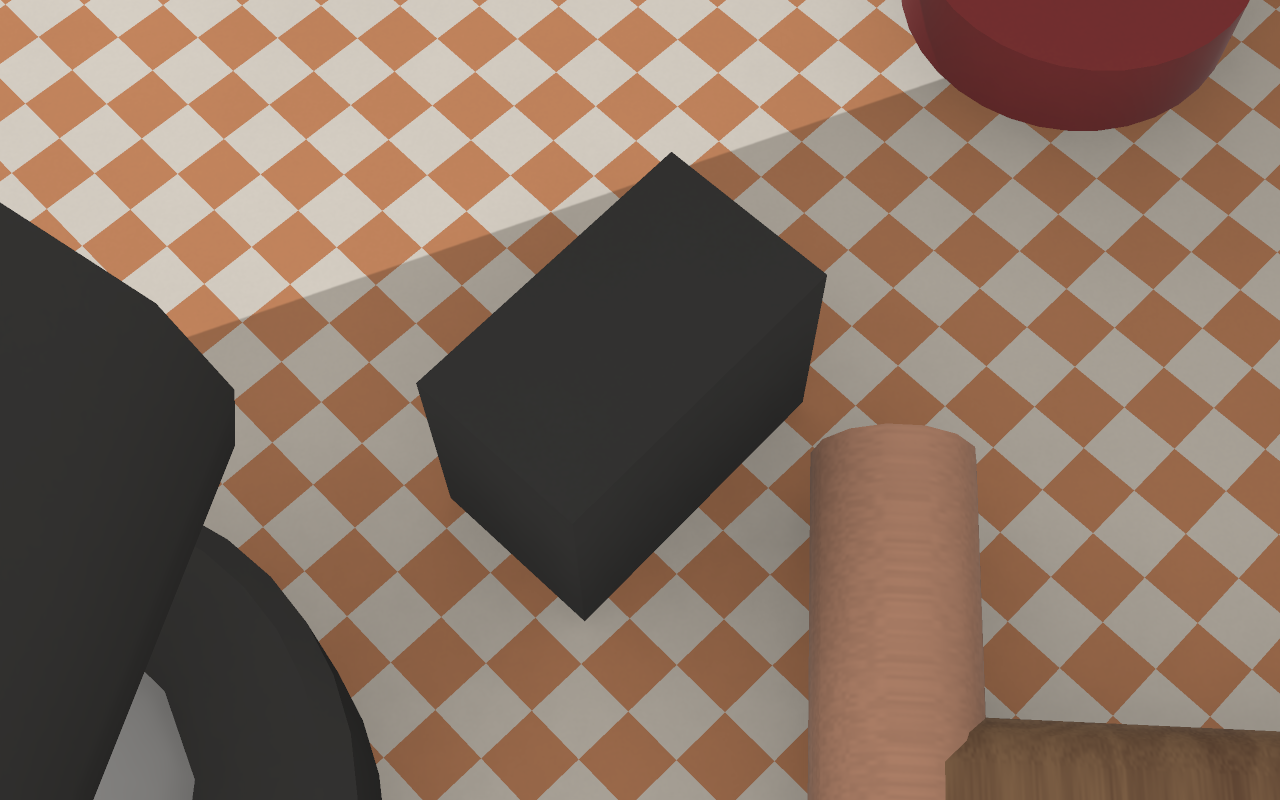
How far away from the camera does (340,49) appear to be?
324 millimetres

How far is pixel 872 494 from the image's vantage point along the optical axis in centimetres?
25.7

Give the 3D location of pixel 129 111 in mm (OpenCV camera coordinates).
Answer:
(-97, -55, 318)

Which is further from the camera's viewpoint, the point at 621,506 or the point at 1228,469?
the point at 1228,469

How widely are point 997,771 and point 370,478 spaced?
0.115 m

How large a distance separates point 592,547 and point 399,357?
0.065 m

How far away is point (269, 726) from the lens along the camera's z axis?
0.766 ft

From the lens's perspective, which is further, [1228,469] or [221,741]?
[1228,469]

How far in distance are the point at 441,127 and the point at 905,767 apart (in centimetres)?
15.0

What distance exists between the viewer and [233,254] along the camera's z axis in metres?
0.305

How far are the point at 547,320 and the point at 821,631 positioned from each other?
0.063 m

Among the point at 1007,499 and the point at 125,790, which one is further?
the point at 1007,499

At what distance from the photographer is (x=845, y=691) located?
0.247m

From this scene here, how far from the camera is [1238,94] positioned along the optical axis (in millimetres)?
318

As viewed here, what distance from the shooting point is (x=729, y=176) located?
0.311 meters

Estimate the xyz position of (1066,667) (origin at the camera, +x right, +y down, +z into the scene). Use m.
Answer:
(0.069, 0.043, 0.272)

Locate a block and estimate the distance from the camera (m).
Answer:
(625, 382), 0.243 m

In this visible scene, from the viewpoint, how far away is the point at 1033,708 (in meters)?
0.269
